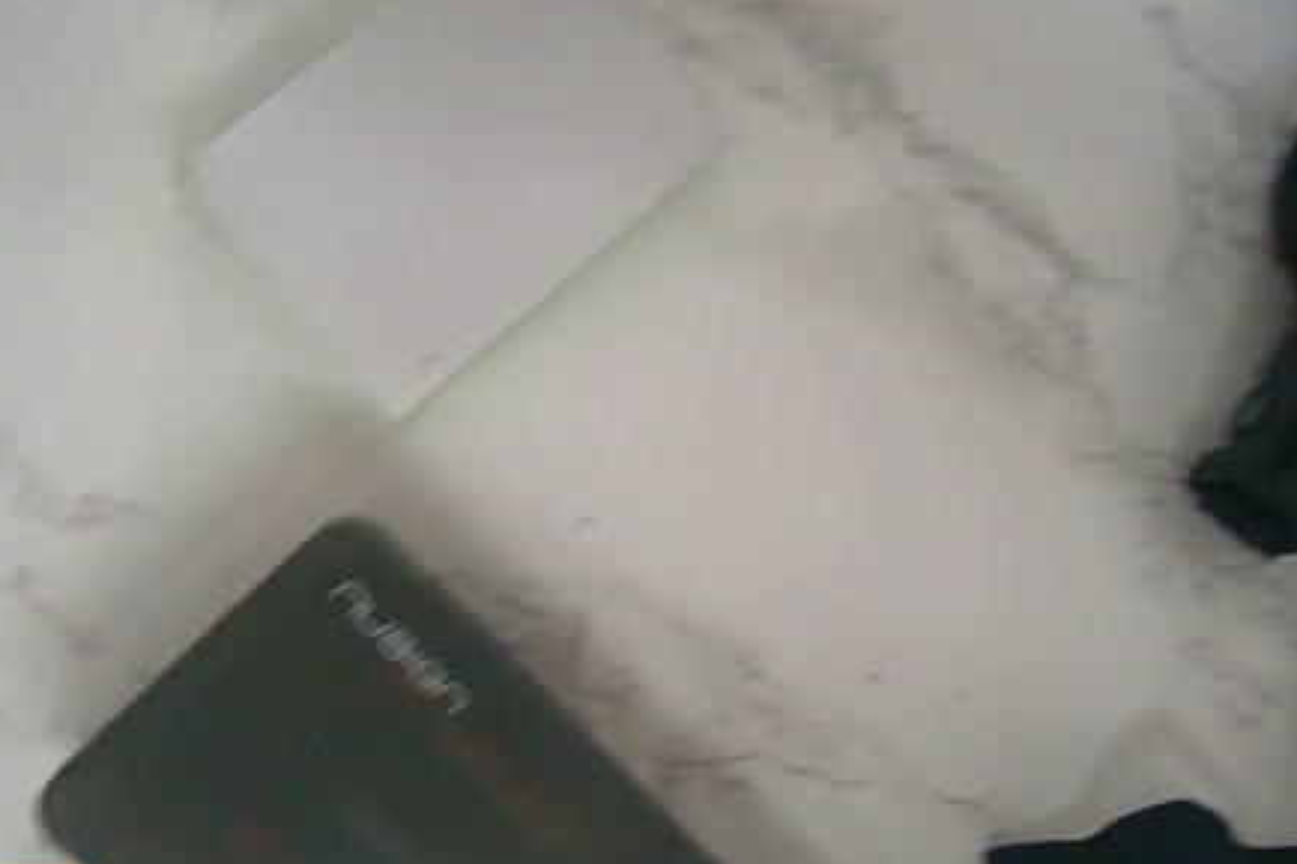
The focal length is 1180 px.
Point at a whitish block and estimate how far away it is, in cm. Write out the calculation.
Pixel: (455, 156)
Edges: (294, 289), (632, 13)
Size in pixels = sqrt((632 - 294)**2 + (289 - 13)**2) = 436 px
Actual size ~ 7.5 cm
Distance = focal length * actual size / size in pixels = 1180 * 7.5 / 436 = 20.3 cm
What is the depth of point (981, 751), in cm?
23.5
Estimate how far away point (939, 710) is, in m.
0.23
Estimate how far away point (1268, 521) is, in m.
0.23
